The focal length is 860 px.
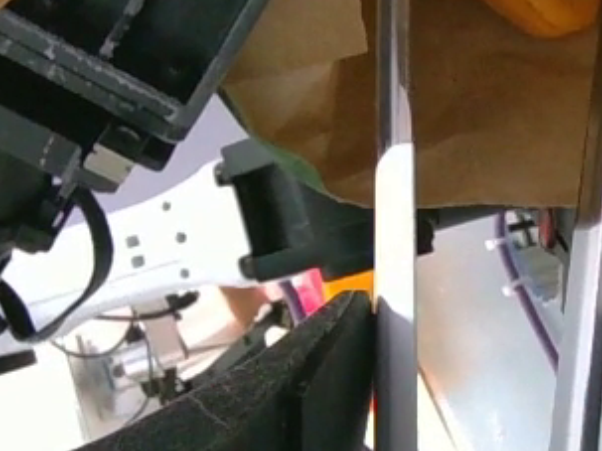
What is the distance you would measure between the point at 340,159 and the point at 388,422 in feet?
0.40

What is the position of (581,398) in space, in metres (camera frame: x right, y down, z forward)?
(0.043, 0.027, 0.130)

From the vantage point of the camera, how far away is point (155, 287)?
1.499 ft

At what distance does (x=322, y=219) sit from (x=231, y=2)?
0.20 meters

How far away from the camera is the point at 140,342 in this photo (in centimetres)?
105.1

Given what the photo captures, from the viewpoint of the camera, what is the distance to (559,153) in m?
0.24

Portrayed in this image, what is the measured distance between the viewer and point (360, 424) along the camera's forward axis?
139 mm

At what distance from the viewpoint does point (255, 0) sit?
21.0 cm

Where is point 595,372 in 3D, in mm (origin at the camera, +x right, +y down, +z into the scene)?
(46, 24, 131)

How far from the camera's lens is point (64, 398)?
100.2 cm

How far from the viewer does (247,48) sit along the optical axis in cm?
23.3

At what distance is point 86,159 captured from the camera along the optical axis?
0.21 m

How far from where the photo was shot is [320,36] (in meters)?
0.23

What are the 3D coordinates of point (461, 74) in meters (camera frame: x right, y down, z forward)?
(0.048, -0.046, 0.256)
